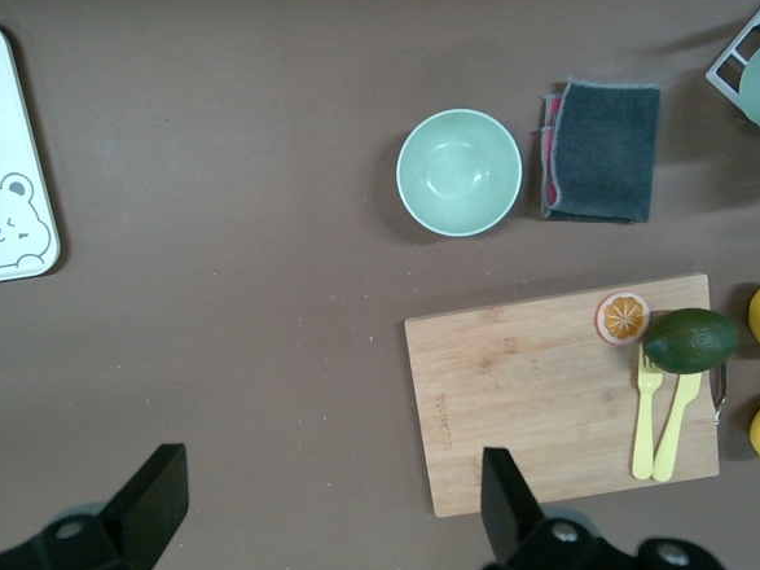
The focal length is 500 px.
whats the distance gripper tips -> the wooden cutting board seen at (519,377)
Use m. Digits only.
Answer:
0.43
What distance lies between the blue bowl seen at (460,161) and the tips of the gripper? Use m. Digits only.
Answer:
0.41
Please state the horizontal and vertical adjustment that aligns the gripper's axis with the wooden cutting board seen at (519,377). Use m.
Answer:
right by 0.18, then down by 0.10
